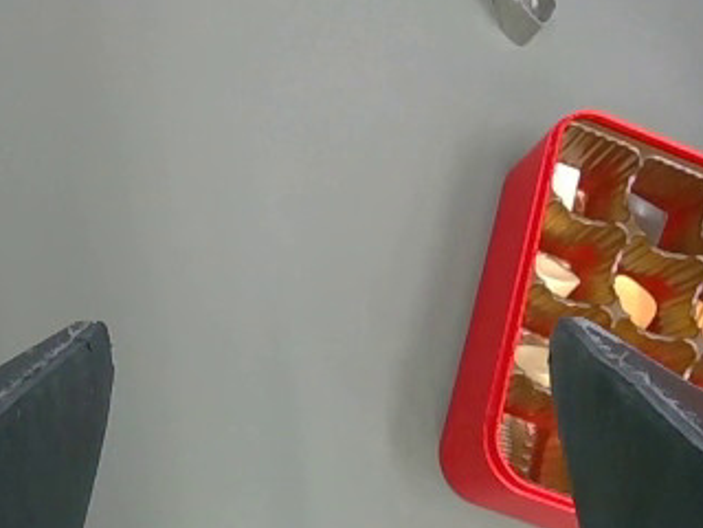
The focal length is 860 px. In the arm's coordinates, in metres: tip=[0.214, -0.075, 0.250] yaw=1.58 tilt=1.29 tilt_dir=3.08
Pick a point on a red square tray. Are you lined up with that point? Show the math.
Red square tray: pixel (475, 465)
Going straight down, the gripper lands at: (205, 494)
Error right in the image ≈ 0.107 m
Error up in the image ≈ 0.010 m
Image right, in the arm's axes = (cos(yaw), sin(yaw)) = (cos(1.58), sin(1.58)) = (-0.009, 1.000)
Image up, in the arm's axes = (-sin(yaw), cos(yaw)) = (-1.000, -0.009)
Move = error right × image right + error up × image up = 0.107 × (-0.009, 1.000) + 0.010 × (-1.000, -0.009) = (-0.011, 0.107) m
Goal = tip + move = (0.214, -0.075) + (-0.011, 0.107) = (0.203, 0.032) m
Length of the move = √((-0.011)² + 0.107²) = 0.108 m
Lined up (within 0.02 m)? 0.108 ≥ 0.02, so no
